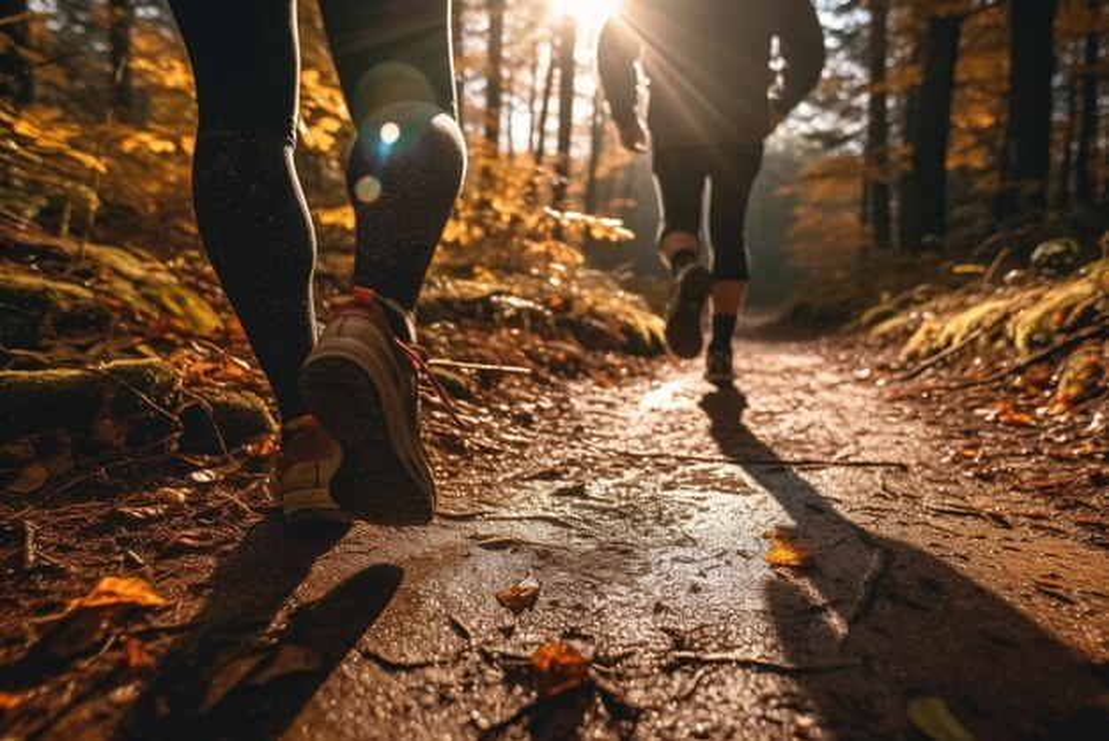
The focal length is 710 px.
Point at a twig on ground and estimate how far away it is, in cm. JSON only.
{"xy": [757, 461], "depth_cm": 116.5}
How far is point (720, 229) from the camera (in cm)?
174.1
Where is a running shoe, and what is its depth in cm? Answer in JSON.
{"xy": [372, 413], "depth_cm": 70.0}
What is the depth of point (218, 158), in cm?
76.3
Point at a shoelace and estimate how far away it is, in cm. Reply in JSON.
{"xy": [429, 380], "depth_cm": 81.9}
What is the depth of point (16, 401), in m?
0.917
